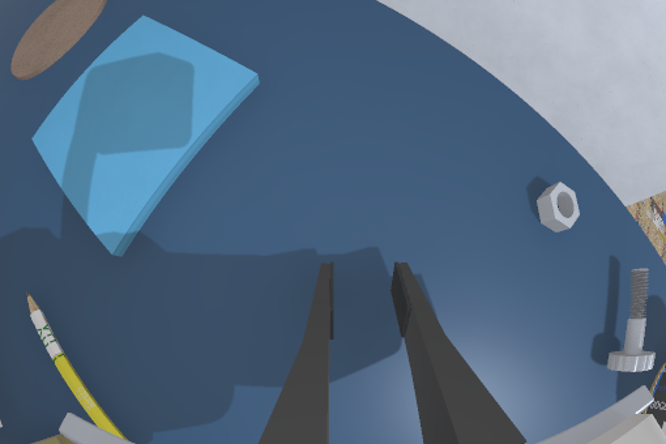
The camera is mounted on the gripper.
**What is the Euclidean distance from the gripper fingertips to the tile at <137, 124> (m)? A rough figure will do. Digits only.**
0.11

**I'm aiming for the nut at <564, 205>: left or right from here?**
right

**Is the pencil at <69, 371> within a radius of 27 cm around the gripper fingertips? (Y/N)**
Y

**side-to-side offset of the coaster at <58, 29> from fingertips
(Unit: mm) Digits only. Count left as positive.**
211

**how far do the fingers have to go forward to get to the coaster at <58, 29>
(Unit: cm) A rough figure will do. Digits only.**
8

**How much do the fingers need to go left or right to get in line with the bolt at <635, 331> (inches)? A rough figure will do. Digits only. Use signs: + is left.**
-6

